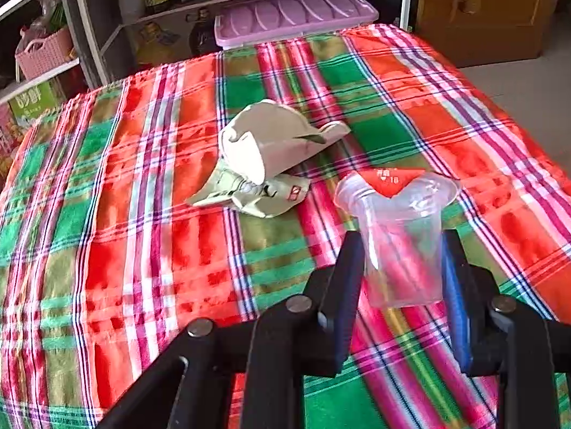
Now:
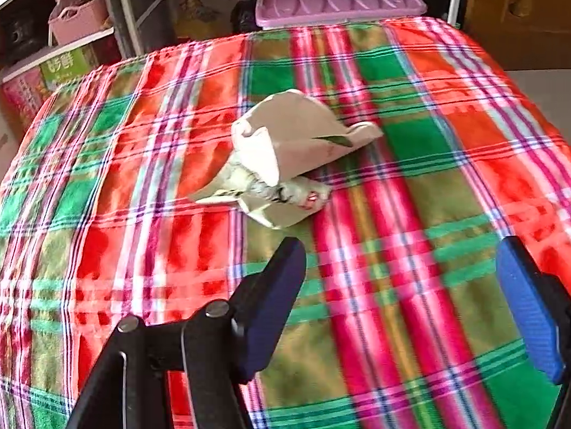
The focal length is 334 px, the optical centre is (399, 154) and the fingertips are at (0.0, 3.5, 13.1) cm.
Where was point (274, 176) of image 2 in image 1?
[260, 174]
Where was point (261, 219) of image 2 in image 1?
[255, 211]
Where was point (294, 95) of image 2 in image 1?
[268, 104]
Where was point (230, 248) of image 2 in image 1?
[228, 242]
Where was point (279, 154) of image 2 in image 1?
[264, 154]
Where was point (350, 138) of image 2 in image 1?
[324, 135]
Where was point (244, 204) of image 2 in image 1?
[238, 201]
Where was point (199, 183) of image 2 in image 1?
[191, 190]
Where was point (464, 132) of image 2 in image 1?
[422, 123]
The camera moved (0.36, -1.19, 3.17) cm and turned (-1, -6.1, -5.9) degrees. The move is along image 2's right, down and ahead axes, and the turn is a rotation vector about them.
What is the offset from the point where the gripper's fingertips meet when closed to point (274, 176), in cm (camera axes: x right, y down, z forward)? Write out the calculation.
Match in image 1: (260, 174)
Lens distortion: too large to triangulate
Depth ≈ 18.7 cm
Right of the camera ≈ -7.4 cm
Down from the camera ≈ 1.3 cm
Offset = (right, down, depth) - fingertips = (-7.4, 1.3, 18.7) - (0.0, 3.5, 13.1) = (-7.4, -2.2, 5.6) cm
Would the fingertips close on that exact spot? no
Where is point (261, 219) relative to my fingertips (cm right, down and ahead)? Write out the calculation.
Match in image 1: (255, 211)
Lens distortion: too large to triangulate
Depth ≈ 16.9 cm
Right of the camera ≈ -7.5 cm
Down from the camera ≈ 3.5 cm
Offset = (right, down, depth) - fingertips = (-7.5, 3.5, 16.9) - (0.0, 3.5, 13.1) = (-7.5, 0.0, 3.8) cm
Would the fingertips close on that exact spot? no
